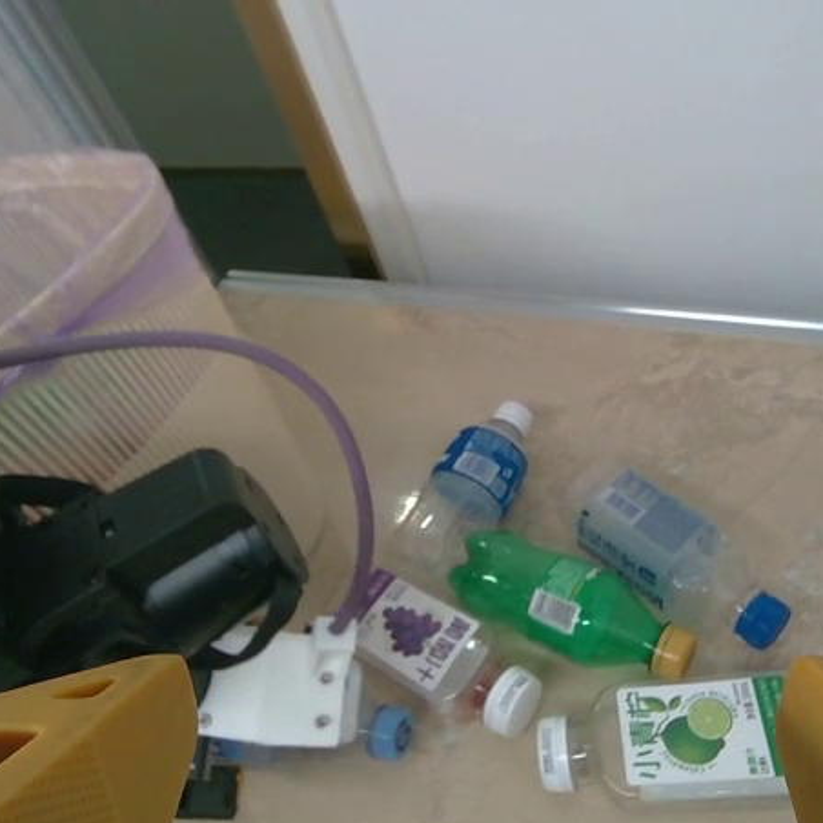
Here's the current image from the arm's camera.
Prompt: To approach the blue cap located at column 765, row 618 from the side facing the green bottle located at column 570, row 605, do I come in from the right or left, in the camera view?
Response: left

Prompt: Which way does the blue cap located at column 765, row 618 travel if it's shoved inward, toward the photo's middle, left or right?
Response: left

